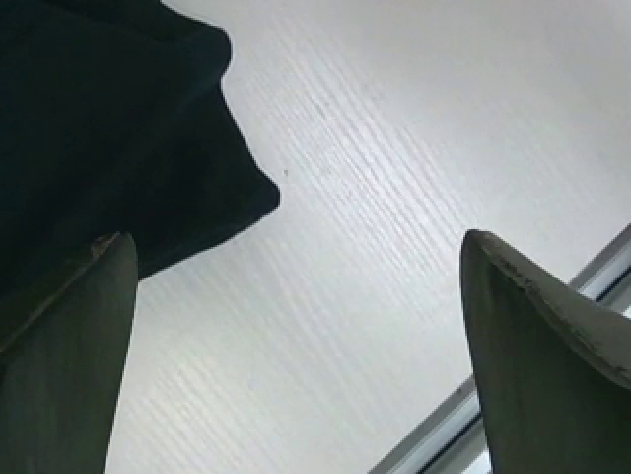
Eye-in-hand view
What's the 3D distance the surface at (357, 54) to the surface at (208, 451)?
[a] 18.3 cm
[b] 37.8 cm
[a] 18.3 cm
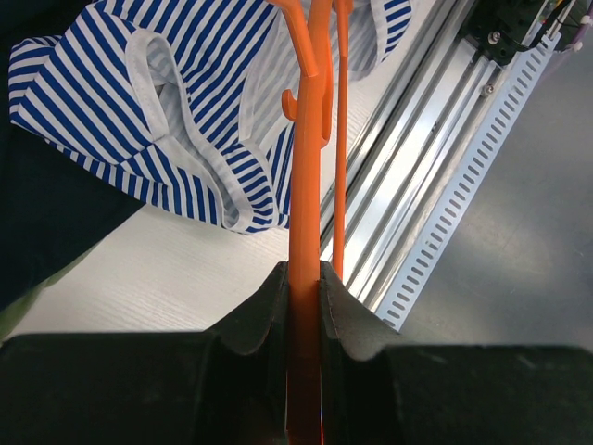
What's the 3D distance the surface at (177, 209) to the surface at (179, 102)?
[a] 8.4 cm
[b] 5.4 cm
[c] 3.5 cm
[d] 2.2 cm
[a] 8.4 cm
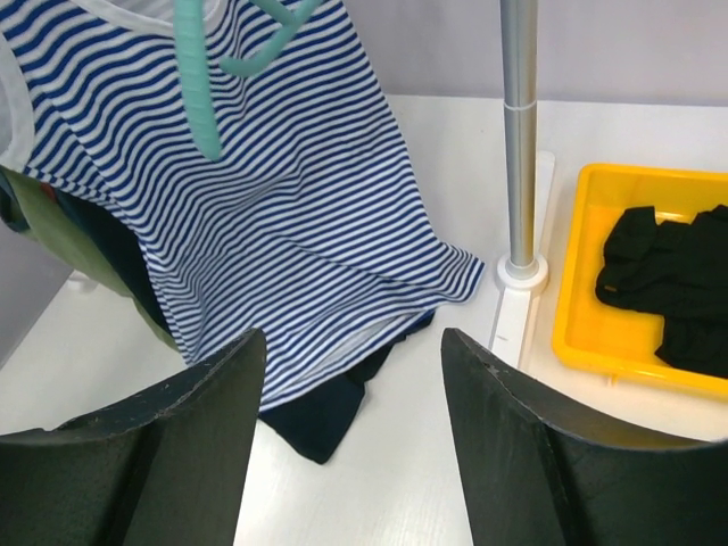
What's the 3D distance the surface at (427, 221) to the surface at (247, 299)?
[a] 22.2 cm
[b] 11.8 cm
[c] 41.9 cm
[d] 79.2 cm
[a] 22.2 cm
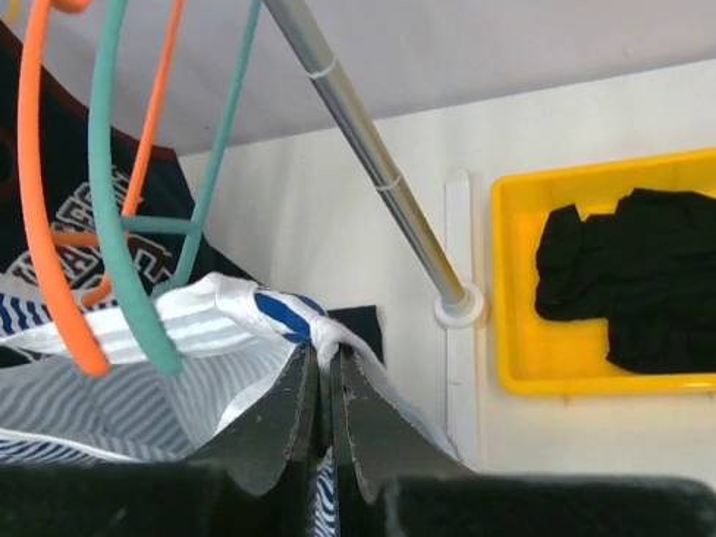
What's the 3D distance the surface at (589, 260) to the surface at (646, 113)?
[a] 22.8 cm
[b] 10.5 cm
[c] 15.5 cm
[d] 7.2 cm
[a] 22.8 cm
